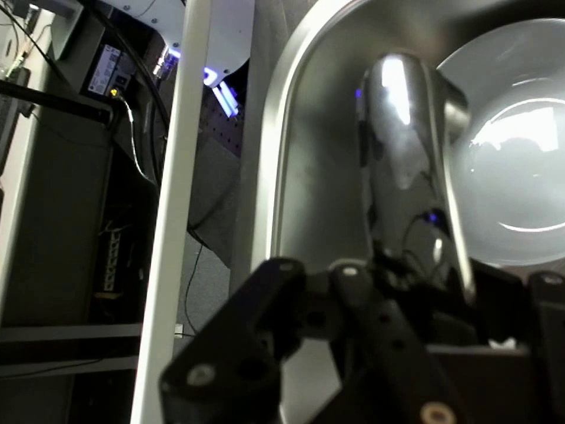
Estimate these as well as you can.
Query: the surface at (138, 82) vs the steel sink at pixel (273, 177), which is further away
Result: The surface at (138, 82).
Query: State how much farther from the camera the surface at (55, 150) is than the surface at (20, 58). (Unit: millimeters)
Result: 348 millimeters.
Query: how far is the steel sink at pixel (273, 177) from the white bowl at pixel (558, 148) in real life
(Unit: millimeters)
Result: 228 millimeters.
